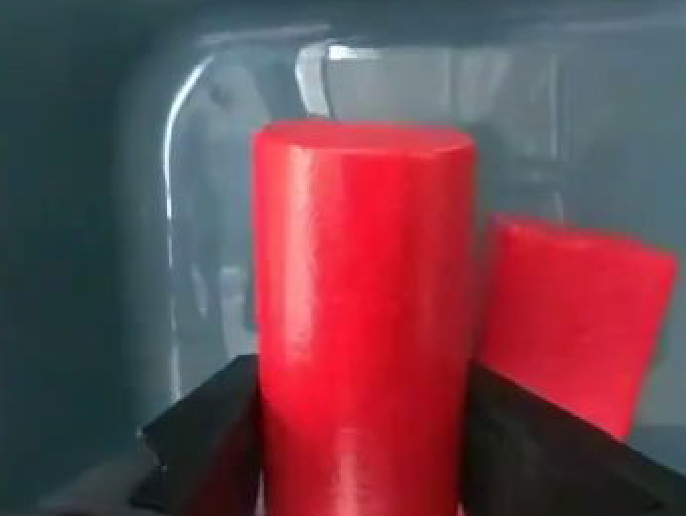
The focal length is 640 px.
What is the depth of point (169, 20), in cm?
13.4
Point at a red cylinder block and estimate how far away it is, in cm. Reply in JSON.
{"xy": [361, 185], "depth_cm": 7.5}
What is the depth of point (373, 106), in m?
0.144
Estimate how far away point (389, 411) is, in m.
0.082
